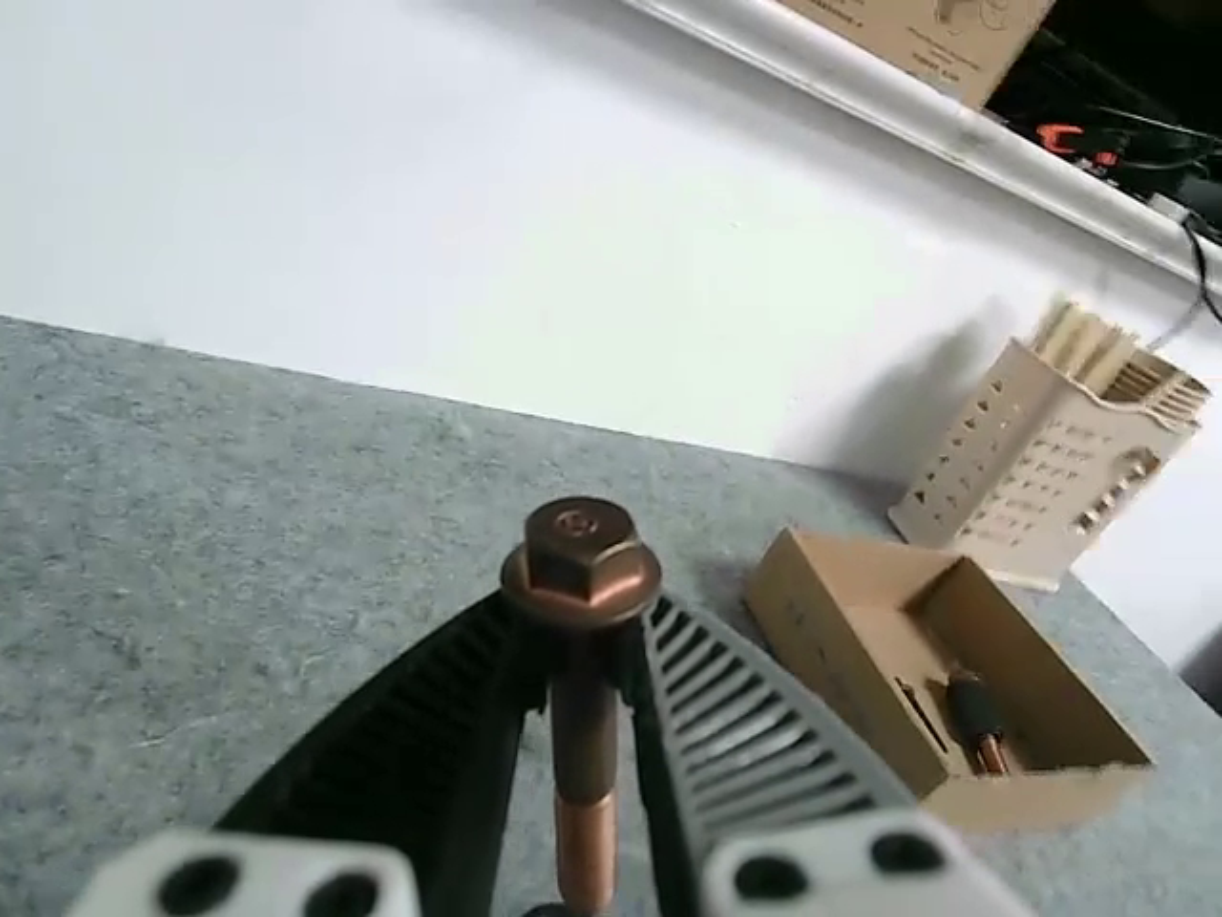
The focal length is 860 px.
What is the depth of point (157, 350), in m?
0.445
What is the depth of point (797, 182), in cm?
52.1
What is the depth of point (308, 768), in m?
0.089
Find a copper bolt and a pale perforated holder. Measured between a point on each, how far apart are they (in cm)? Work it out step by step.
Copper bolt: pixel (583, 633), depth ≈ 11.4 cm
Pale perforated holder: pixel (1041, 461), depth ≈ 59.2 cm
Gap in the image plane ≈ 29.8 cm
Depth gap = 59.2 - 11.4 = 47.8 cm
Distance = sqrt(gap in the image plane^2 + depth gap^2) = sqrt(29.8^2 + 47.8^2) = 56.3 cm
